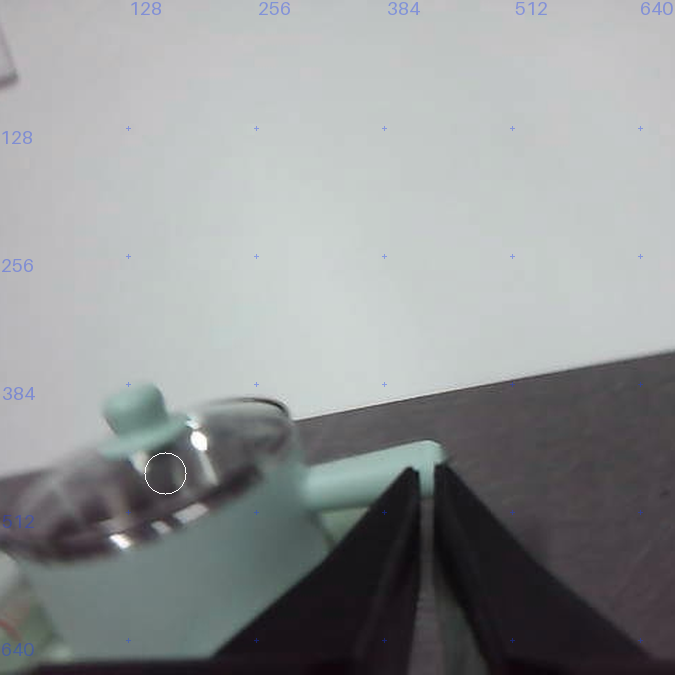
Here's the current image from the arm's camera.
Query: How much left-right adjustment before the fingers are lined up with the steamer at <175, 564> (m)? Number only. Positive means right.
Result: -0.119
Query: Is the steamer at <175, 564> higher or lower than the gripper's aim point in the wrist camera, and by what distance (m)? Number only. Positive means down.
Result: 0.141
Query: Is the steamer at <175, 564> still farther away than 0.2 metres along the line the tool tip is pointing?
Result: nope
